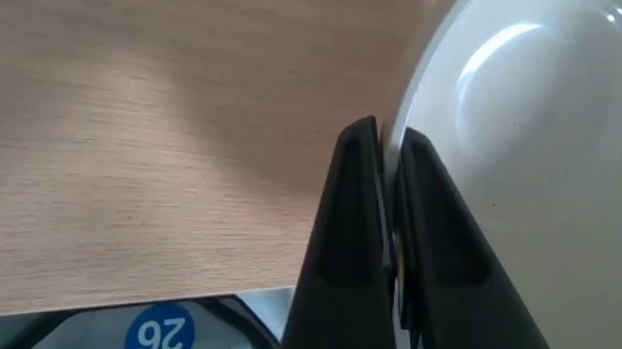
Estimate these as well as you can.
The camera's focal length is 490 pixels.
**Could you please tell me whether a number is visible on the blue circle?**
Yes, there is a number on the blue circle.

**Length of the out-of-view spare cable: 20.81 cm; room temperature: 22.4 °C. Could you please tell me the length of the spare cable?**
The spare cable is 20.81 cm long.

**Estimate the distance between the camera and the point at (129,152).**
14.2 cm

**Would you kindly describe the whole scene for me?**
Two dark gripper fingers are closed around the rim of a pale, glossy dish on the right. A light brown wood-grain surface fills much of the left side. Below its edge is a greyish area with a blue round marking and some dark curved shapes.

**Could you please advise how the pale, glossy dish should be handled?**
Grip its rim gently and keep it level.

